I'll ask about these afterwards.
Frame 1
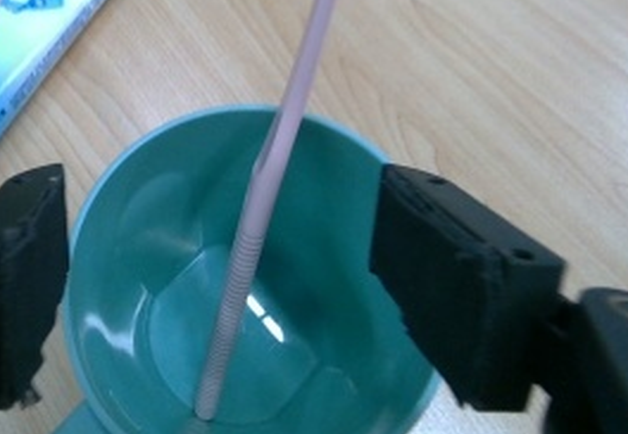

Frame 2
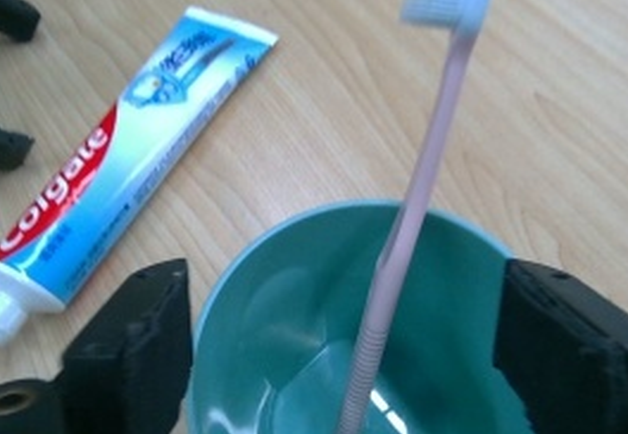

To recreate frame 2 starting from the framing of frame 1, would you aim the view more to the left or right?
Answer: left
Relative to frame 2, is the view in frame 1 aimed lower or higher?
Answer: lower
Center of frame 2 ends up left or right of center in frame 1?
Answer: left
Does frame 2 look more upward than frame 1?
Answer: yes
